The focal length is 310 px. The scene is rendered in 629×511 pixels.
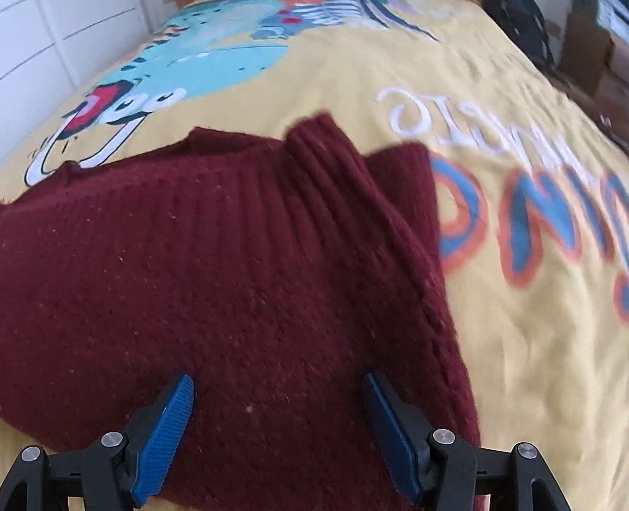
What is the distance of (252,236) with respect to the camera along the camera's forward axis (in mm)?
152

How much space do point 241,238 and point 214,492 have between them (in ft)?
0.400

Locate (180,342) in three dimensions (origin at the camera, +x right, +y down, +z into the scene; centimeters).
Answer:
(-5.9, 3.8, 12.2)

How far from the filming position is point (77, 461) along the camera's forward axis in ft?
0.162

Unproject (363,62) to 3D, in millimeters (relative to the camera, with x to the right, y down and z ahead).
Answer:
(81, -295, 393)

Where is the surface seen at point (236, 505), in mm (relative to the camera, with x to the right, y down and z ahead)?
(-31, 104, 93)

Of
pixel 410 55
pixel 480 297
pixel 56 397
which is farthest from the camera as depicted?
pixel 410 55

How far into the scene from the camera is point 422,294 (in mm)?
127

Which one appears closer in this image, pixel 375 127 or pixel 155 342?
pixel 155 342

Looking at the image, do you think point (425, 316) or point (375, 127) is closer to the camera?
point (425, 316)

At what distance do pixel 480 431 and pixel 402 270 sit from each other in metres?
0.087

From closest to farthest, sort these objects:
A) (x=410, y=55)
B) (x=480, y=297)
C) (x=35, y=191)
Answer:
1. (x=480, y=297)
2. (x=35, y=191)
3. (x=410, y=55)

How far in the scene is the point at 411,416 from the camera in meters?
0.082

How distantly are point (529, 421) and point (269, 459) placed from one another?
130mm

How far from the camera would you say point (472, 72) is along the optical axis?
0.417 meters

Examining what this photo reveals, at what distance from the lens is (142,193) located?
17.6 centimetres

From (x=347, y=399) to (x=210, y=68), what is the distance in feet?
1.729

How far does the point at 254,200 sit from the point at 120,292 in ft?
0.292

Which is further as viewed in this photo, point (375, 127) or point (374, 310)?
point (375, 127)

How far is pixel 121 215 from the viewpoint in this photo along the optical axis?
0.165m

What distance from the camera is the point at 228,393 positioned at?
112mm

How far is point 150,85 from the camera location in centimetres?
42.3

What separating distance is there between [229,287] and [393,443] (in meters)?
0.097
